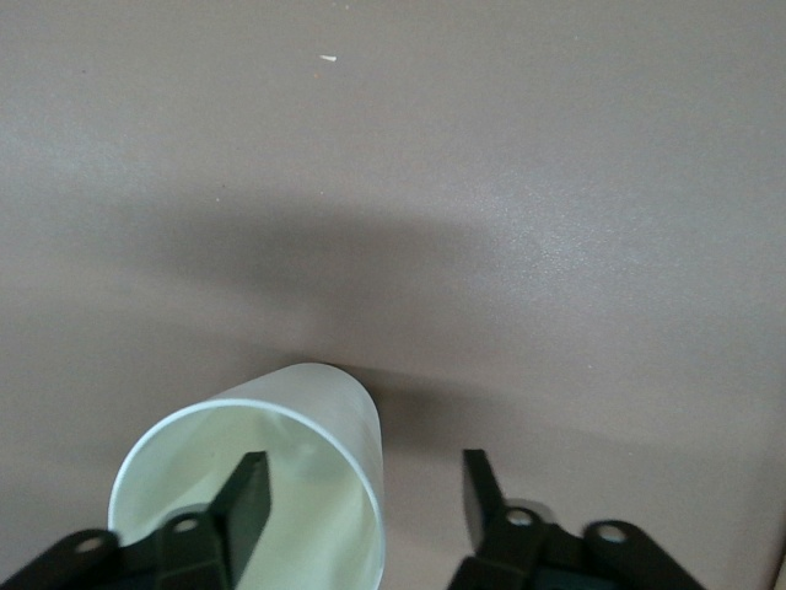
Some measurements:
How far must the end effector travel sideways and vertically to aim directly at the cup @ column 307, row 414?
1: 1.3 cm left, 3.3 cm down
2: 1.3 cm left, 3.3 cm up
2
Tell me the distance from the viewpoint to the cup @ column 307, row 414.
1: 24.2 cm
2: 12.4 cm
2
